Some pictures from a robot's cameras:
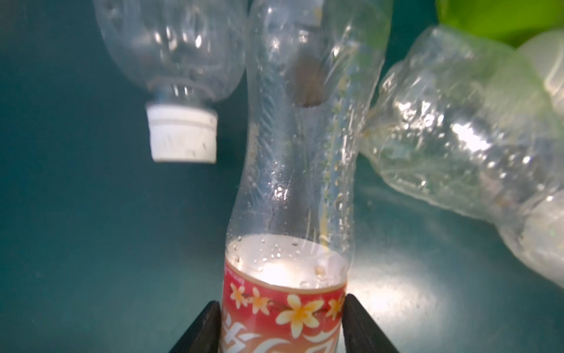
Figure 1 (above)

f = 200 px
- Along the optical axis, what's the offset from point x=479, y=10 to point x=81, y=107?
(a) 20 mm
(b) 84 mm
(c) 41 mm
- c
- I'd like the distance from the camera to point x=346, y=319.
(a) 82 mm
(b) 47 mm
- a
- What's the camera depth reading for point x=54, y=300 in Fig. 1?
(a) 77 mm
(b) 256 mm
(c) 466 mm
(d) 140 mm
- d
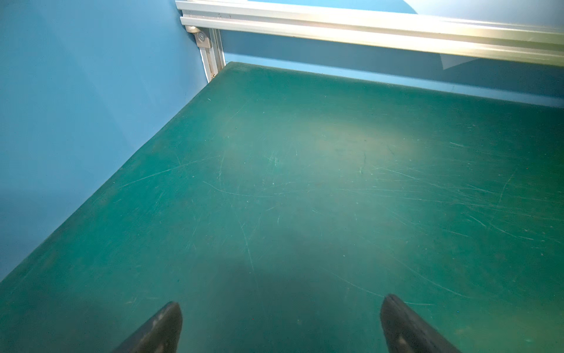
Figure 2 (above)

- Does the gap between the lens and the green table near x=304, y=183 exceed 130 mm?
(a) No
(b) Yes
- b
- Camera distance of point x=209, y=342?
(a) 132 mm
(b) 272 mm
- a
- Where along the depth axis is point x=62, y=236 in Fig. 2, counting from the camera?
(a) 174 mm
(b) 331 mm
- a
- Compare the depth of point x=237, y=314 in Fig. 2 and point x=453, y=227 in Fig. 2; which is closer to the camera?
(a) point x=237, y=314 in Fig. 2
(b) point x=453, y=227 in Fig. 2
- a
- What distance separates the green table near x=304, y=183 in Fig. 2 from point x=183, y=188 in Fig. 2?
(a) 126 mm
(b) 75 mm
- a
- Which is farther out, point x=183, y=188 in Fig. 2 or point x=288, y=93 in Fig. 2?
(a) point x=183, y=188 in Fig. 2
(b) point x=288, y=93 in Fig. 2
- b
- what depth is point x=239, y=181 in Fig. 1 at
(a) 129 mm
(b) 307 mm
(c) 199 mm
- a
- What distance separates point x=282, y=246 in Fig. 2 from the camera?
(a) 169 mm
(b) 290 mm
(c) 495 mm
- a
